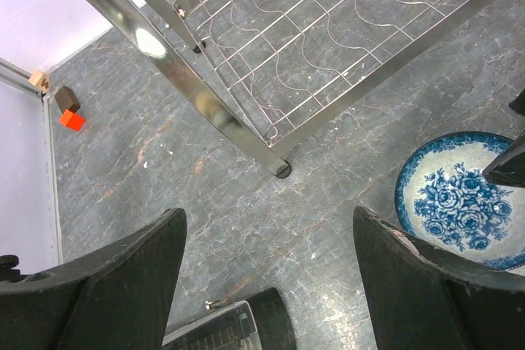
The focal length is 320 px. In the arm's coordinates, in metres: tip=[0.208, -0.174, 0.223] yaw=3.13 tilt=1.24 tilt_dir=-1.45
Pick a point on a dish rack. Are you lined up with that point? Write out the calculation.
Dish rack: at (300, 55)
Going straight down, the gripper lands at: (341, 253)
Offset right in the image ≈ -0.031 m
Offset up in the image ≈ 0.263 m
Image right, in the arm's axes = (cos(yaw), sin(yaw)) = (cos(3.13), sin(3.13)) = (-1.000, 0.012)
Image up, in the arm's axes = (-sin(yaw), cos(yaw)) = (-0.012, -1.000)
Move = offset right · image right + offset up · image up = -0.031 · (-1.000, 0.012) + 0.263 · (-0.012, -1.000) = (0.028, -0.263) m
Goal = tip + move = (0.208, -0.174) + (0.028, -0.263) = (0.236, -0.437) m
Distance to move = √(0.028² + (-0.263)²) = 0.264 m
Lined up (within 0.02 m)? 0.264 ≥ 0.02, so no
